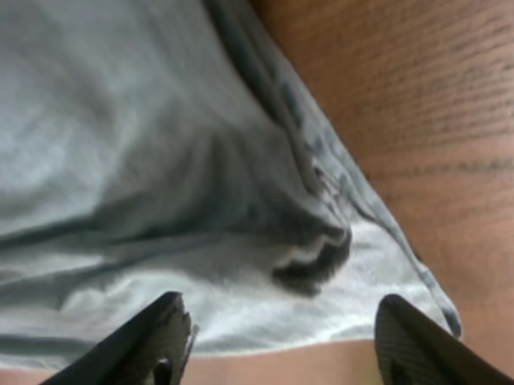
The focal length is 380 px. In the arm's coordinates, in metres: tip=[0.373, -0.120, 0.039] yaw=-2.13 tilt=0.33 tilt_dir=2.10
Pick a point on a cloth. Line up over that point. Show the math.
Cloth: pixel (134, 170)
Spot straight below the gripper: (303, 184)
Offset right in the image ≈ -0.062 m
Offset up in the image ≈ -0.002 m
Image right, in the arm's axes = (cos(yaw), sin(yaw)) = (cos(-2.13), sin(-2.13)) = (-0.531, -0.848)
Image up, in the arm's axes = (-sin(yaw), cos(yaw)) = (0.848, -0.531)
Move = offset right * image right + offset up * image up = -0.062 * (-0.531, -0.848) + (-0.002) * (0.848, -0.531) = (0.031, 0.054) m
Goal = tip + move = (0.373, -0.120) + (0.031, 0.054) = (0.404, -0.066) m
Length of the move = sqrt(0.031^2 + 0.054^2) = 0.062 m
Already lined up (within 0.02 m)? 0.062 >= 0.02, so no
